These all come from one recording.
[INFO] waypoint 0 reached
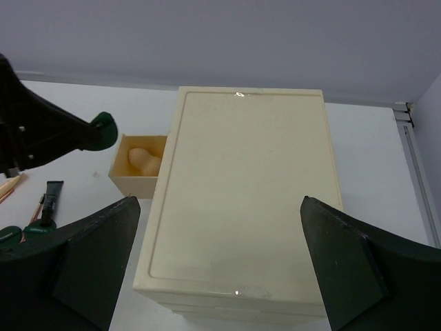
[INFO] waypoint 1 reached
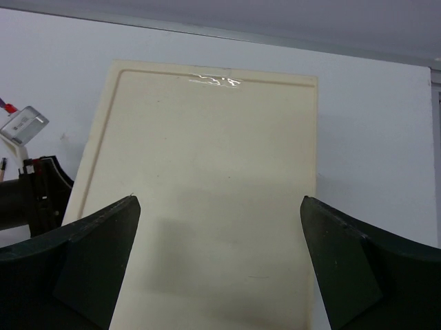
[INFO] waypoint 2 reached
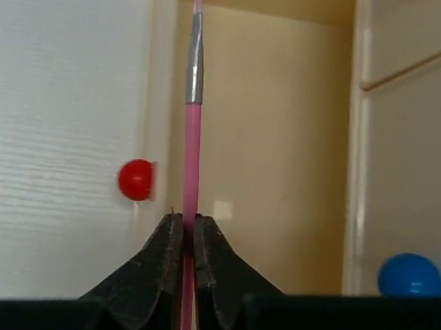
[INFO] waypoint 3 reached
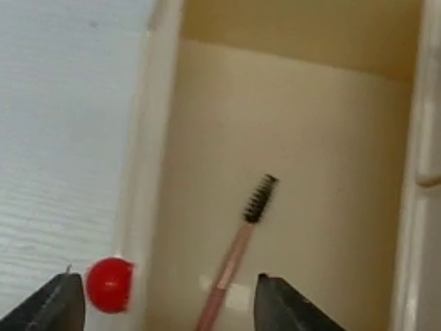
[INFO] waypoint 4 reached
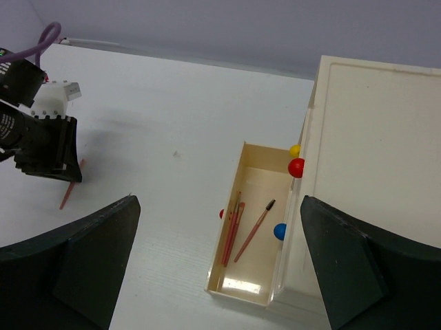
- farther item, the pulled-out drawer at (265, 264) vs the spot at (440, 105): The pulled-out drawer at (265, 264).
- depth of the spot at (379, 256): 74 millimeters.
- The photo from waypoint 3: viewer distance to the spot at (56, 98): 265 millimeters.
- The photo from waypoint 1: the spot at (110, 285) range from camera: 111 millimeters.
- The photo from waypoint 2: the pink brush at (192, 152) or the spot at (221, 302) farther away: The pink brush at (192, 152).
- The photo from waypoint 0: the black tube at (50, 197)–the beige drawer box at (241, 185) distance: 424 millimeters.
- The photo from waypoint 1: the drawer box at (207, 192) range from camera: 189 millimeters.
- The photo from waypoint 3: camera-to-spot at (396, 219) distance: 293 millimeters.
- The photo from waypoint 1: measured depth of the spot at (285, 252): 175 millimeters.
